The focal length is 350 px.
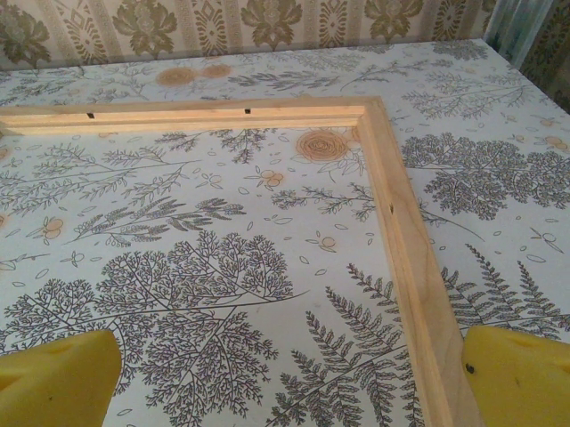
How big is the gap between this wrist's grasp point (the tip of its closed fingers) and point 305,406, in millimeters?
74

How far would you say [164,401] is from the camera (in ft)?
0.50

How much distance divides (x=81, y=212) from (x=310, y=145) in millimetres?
168

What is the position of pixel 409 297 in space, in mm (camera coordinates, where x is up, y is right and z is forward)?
(-42, 61, 173)

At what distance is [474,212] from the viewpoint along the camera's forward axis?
8.71 inches

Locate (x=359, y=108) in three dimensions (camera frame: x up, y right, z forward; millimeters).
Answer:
(84, 58, 280)

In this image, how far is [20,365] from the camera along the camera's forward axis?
72mm

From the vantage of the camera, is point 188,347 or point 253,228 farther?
point 253,228

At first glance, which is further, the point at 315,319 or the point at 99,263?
the point at 99,263

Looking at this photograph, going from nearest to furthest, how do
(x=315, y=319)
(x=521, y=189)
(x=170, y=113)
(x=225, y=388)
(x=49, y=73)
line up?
(x=225, y=388) → (x=315, y=319) → (x=521, y=189) → (x=170, y=113) → (x=49, y=73)

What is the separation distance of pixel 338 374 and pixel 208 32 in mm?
386

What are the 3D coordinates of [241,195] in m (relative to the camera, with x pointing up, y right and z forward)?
(0.012, -0.031, 0.235)

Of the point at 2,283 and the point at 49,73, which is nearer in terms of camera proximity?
the point at 2,283

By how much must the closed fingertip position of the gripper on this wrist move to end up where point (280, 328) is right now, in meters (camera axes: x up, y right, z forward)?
(-0.022, -0.004, 0.080)

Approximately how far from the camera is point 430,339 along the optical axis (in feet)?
0.50

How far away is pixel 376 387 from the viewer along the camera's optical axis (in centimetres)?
15.4

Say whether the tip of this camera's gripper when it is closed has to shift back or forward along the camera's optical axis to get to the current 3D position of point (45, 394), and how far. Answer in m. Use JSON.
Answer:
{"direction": "back", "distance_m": 0.026}

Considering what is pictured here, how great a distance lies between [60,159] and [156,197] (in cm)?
9.6

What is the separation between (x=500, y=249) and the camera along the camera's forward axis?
0.20 metres

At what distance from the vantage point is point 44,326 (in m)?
0.18

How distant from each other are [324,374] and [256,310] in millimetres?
46

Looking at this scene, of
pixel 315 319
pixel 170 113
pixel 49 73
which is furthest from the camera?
pixel 49 73

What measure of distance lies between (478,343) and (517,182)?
0.634 feet

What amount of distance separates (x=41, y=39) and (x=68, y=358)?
17.48 inches

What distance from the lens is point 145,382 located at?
157 mm

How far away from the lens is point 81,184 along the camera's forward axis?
0.806ft

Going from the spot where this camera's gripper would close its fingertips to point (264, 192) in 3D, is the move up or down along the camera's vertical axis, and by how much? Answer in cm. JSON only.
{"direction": "up", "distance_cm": 5.0}
